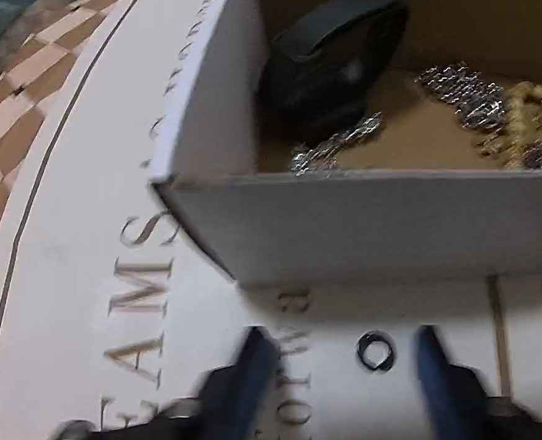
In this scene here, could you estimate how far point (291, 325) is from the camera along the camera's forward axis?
129 mm

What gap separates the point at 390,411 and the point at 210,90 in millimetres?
114

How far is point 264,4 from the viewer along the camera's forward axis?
0.154 meters

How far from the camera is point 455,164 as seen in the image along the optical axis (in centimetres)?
14.7

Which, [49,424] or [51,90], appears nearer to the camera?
[49,424]

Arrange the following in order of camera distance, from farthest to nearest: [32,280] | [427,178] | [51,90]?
[51,90]
[32,280]
[427,178]

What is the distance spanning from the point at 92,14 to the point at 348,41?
27.1 centimetres

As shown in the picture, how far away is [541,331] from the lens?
10.9 centimetres

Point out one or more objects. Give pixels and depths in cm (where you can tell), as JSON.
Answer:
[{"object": "black band", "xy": [338, 63]}, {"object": "small black ring", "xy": [375, 351]}, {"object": "white cardboard box", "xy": [461, 230], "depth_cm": 9.0}]

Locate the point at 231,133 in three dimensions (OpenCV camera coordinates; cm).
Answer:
(-1.4, -2.9, 12.5)

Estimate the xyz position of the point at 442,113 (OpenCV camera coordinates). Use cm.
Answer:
(7.9, -5.2, 16.1)

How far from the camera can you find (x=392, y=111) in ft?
0.542

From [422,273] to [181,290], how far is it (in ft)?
0.294

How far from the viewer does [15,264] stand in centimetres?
16.6

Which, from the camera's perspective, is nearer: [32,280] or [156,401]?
[156,401]

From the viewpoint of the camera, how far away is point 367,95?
0.164 metres

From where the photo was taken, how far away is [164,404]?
12.3 cm

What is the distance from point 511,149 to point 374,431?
0.423ft
